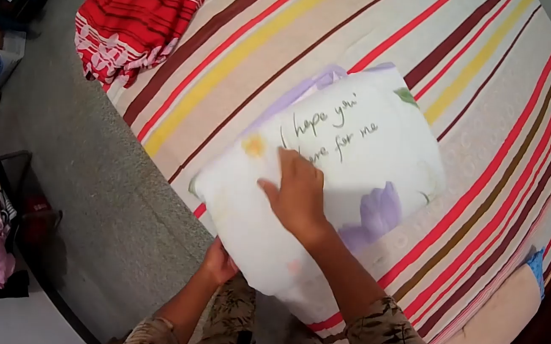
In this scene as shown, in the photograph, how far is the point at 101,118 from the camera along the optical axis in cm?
111.5

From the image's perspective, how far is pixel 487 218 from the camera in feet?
1.987

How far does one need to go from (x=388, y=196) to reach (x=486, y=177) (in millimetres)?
437

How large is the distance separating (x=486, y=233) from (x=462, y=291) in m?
0.211

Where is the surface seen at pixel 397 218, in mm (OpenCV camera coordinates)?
(257, 100, 500)

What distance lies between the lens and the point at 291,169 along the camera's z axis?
0.435m

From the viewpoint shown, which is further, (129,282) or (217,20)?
(129,282)

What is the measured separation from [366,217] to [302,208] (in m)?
0.163

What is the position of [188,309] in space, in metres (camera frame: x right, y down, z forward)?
(-0.160, 0.249, 0.406)

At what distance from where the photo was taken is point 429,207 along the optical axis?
2.004 ft

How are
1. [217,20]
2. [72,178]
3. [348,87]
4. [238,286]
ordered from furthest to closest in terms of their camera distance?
[72,178] > [238,286] > [217,20] > [348,87]

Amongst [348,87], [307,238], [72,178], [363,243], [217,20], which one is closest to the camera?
[307,238]

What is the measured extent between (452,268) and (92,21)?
4.336 feet

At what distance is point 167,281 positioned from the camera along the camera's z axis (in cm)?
116.0

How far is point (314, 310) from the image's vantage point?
2.177ft

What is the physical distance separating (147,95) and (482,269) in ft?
3.823

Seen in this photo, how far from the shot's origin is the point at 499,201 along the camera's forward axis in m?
0.600

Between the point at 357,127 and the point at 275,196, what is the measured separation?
7.85 inches

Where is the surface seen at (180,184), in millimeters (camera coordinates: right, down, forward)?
(-250, 34, 652)

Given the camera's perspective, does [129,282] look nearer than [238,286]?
No

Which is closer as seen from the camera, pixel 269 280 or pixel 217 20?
pixel 269 280

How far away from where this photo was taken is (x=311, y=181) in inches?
16.90

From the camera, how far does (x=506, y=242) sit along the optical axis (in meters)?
0.613
